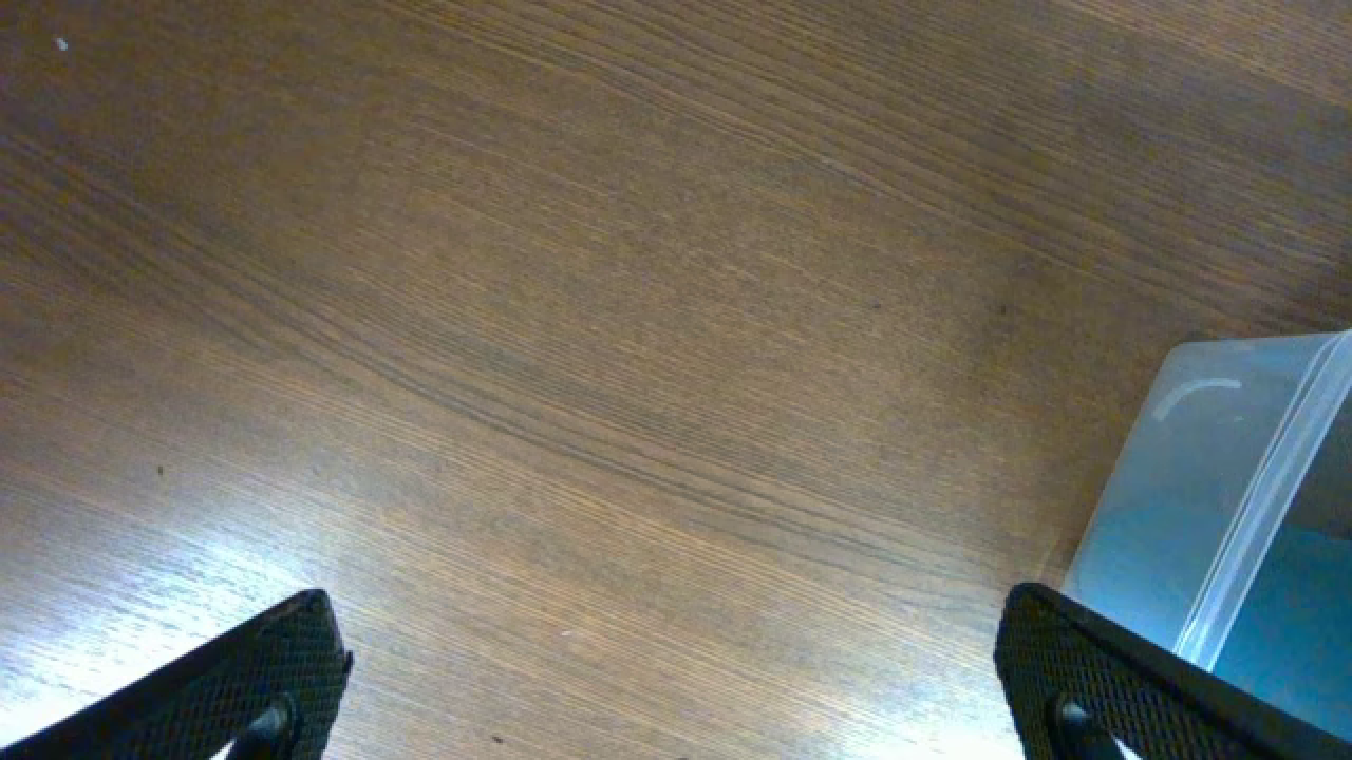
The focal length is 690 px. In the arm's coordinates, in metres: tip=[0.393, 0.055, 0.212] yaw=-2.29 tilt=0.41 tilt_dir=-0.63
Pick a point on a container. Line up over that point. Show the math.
Container: pixel (1213, 558)
Spot straight below the gripper: (694, 433)
Offset right in the picture ≈ 0.162 m
Offset up in the picture ≈ -0.024 m
Picture right, in the arm's axes = (cos(yaw), sin(yaw)) = (cos(-2.29), sin(-2.29)) = (-0.659, -0.752)
Picture up, in the arm's axes = (-sin(yaw), cos(yaw)) = (0.752, -0.659)
Move = offset right × picture right + offset up × picture up = 0.162 × (-0.659, -0.752) + (-0.024) × (0.752, -0.659) = (-0.125, -0.106) m
Target = tip + move = (0.393, 0.055) + (-0.125, -0.106) = (0.268, -0.051) m
Length of the move = √((-0.125)² + (-0.106)²) = 0.164 m
Lined up before the move (within 0.02 m)? 0.164 ≥ 0.02, so no
